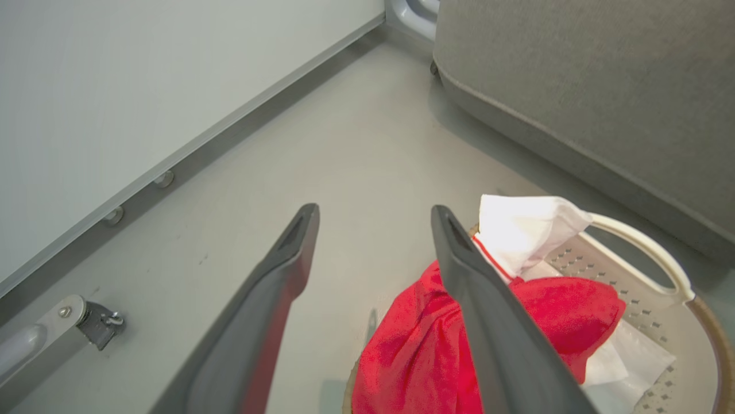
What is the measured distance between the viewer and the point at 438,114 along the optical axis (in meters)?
0.49

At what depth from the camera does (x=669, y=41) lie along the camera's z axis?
0.709 ft

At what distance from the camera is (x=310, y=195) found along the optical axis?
16.72 inches

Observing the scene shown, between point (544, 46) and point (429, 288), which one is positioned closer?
point (429, 288)

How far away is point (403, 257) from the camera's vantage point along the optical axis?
14.76 inches

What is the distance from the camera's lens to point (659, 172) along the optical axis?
28.8cm

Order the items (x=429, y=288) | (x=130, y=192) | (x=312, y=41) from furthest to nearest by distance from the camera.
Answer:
(x=312, y=41), (x=130, y=192), (x=429, y=288)

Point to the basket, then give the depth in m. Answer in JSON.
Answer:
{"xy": [574, 261], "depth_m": 0.288}

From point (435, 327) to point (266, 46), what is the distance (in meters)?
0.48

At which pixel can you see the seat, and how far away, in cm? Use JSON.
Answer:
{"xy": [574, 86], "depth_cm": 29.4}

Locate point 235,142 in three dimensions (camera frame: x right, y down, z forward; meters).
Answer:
(-0.226, -0.097, 0.477)

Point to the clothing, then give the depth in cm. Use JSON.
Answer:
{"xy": [419, 345], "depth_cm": 20.5}

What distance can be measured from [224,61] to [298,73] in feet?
0.49

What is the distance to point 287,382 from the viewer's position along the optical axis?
0.32 metres

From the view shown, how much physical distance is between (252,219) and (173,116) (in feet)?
0.66

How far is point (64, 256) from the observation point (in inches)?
15.18

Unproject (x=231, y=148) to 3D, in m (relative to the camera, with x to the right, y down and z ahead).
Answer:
(-0.232, -0.087, 0.472)

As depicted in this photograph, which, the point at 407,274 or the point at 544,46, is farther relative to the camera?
the point at 407,274

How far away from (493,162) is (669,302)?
0.855 feet

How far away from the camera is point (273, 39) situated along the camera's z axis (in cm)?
46.3
